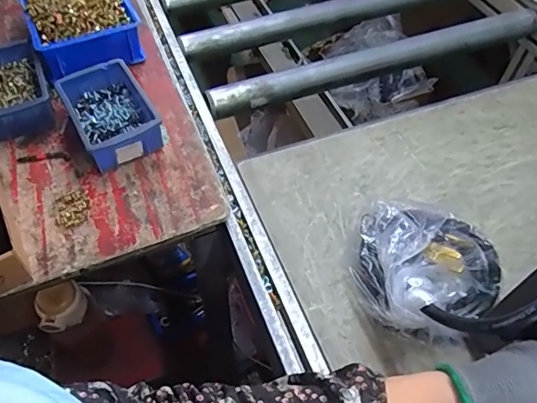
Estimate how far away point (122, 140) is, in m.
0.557
